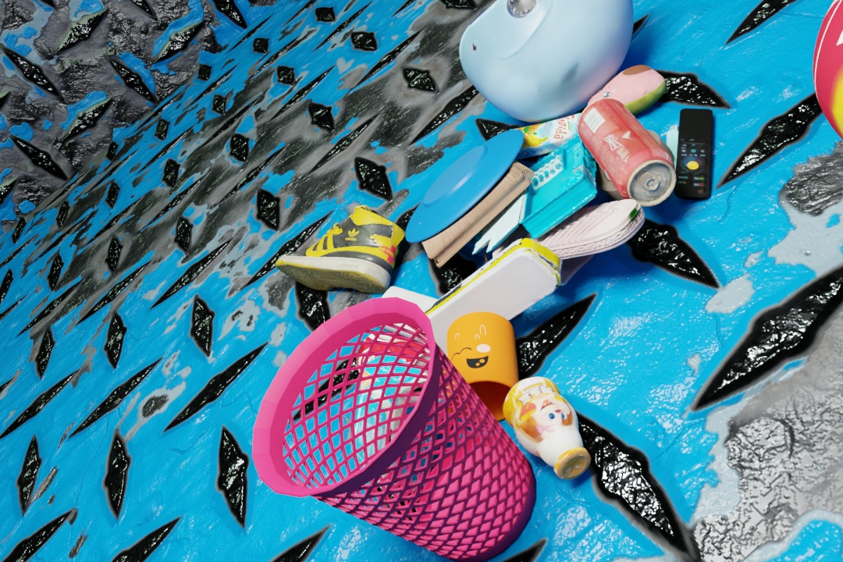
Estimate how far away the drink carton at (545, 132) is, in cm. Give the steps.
Opposite edges: (518, 156), (580, 113)
Actual size parallel to the image plane ≈ 10.9 cm
Apparent size = √((580 - 518)² + (156 - 113)²) = 75 px
Focal length ≈ 720 px
Depth = focal length · actual size / apparent size = 720 · 10.9 / 75 = 104.6 cm
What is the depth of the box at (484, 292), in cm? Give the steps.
Opposite edges: (433, 333), (555, 254)
Actual size parallel to the image plane ≈ 16.6 cm
Apparent size = √((555 - 433)² + (333 - 254)²) = 145 px
Depth = focal length · actual size / apparent size = 720 · 16.6 / 145 = 82.4 cm
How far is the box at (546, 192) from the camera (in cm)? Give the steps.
Opposite edges: (472, 251), (594, 160)
Actual size parallel to the image plane ≈ 19.1 cm
Apparent size = √((594 - 472)² + (251 - 160)²) = 152 px
Depth = focal length · actual size / apparent size = 720 · 19.1 / 152 = 90.5 cm
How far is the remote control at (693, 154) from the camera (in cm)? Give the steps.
Opposite edges: (697, 108), (692, 199)
Actual size parallel to the image plane ≈ 10.9 cm
Apparent size = √((697 - 692)² + (199 - 108)²) = 91 px
Depth = focal length · actual size / apparent size = 720 · 10.9 / 91 = 86.2 cm
